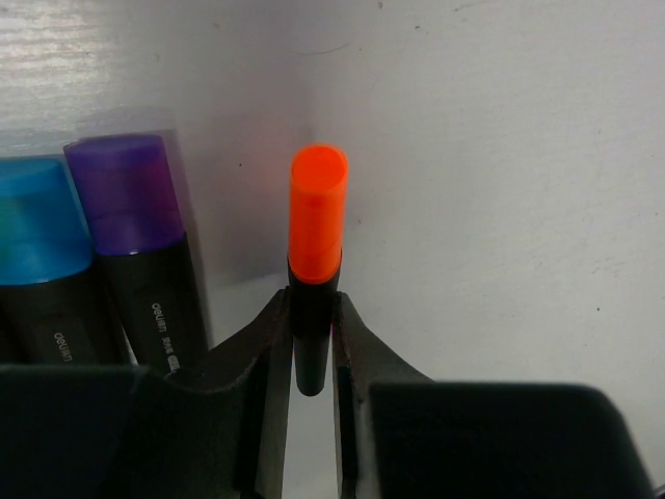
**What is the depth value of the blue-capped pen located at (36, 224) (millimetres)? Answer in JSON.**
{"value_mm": 113}

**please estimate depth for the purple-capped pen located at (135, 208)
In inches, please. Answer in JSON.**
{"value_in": 4.7}

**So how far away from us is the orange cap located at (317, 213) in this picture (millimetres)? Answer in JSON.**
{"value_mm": 110}

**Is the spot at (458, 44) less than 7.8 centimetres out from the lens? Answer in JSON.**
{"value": false}

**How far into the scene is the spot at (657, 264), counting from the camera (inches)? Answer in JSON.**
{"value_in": 10.6}

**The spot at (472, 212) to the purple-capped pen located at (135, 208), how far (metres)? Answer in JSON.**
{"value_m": 0.141}

